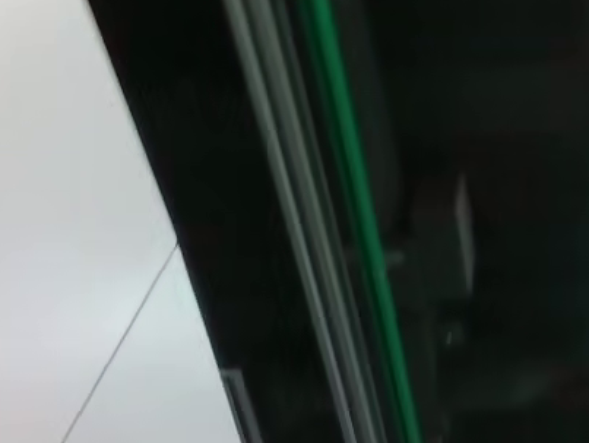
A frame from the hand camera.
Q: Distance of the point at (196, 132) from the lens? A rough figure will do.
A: 7 feet
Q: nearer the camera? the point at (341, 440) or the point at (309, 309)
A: the point at (309, 309)
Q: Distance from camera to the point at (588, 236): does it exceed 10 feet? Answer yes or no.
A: no
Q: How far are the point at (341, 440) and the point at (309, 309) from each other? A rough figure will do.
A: 2 feet
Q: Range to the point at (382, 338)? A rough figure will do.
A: 8 feet
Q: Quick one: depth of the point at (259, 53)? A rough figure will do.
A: 7 feet
